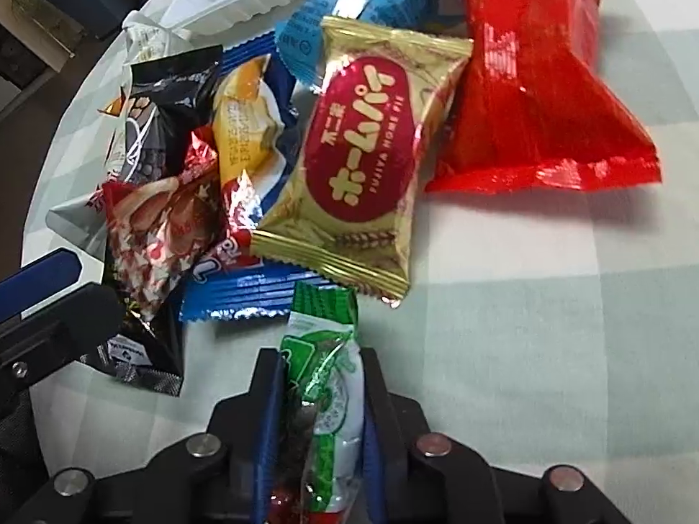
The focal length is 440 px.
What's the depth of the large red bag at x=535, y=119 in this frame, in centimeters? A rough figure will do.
12
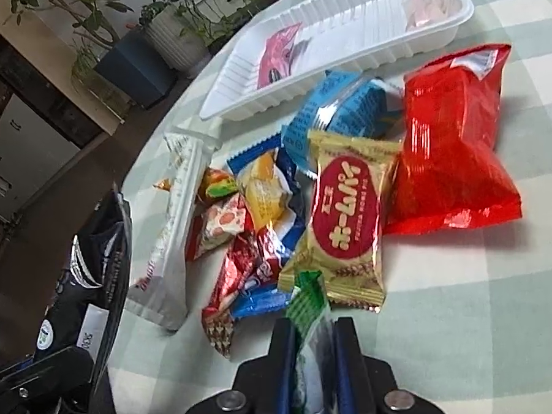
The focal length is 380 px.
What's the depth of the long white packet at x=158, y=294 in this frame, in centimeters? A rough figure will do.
23
